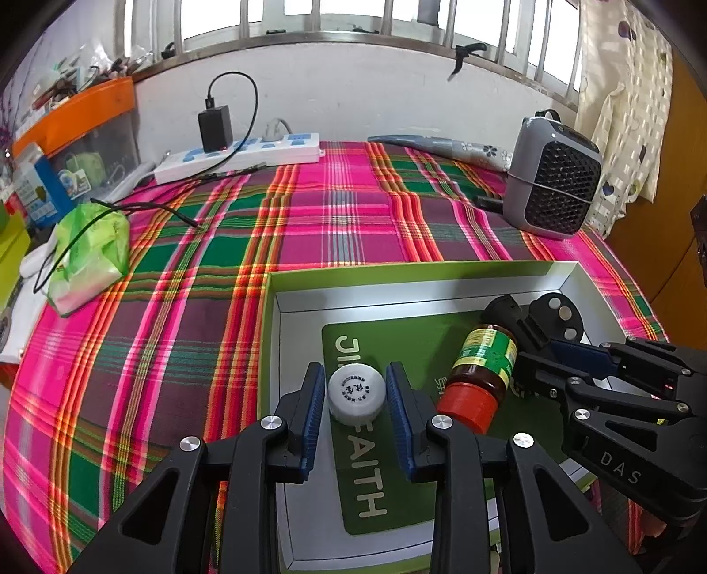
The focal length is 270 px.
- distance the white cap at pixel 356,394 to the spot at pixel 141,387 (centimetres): 13
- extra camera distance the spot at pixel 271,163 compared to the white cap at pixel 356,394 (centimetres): 21
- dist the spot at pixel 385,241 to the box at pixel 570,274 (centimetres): 17
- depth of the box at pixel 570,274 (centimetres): 18
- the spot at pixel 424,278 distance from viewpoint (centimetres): 16
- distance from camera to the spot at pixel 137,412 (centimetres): 11
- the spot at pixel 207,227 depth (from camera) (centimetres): 23
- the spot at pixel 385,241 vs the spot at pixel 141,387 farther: spot at pixel 385,241
